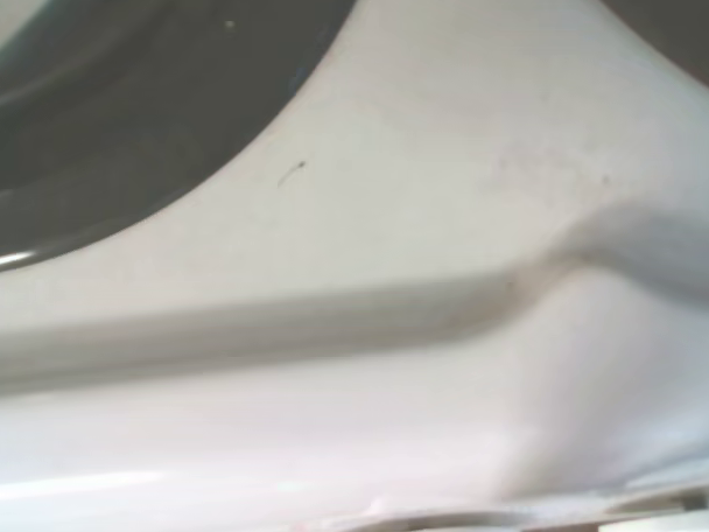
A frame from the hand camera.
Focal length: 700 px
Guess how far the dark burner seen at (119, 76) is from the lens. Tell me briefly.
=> It's roughly 0.13 m from the lens.
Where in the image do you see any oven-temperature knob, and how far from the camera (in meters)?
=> I don't see the oven-temperature knob anywhere in the frame.
